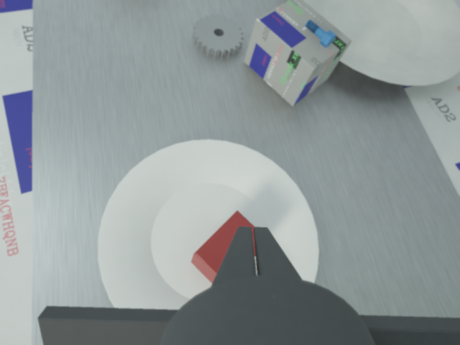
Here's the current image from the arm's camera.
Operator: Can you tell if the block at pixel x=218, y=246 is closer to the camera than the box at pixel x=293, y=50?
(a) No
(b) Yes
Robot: b
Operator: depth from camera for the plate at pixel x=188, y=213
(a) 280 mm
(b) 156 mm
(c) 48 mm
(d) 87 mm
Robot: a
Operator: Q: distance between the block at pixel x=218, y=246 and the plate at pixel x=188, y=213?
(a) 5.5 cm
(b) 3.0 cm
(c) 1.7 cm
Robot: a
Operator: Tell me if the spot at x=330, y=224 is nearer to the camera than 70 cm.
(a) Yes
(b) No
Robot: a
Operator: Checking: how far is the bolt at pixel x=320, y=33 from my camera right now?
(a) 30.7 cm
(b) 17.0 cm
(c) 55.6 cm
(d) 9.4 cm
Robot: a
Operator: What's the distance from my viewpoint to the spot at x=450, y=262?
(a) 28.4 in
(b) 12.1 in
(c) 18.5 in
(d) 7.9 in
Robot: b
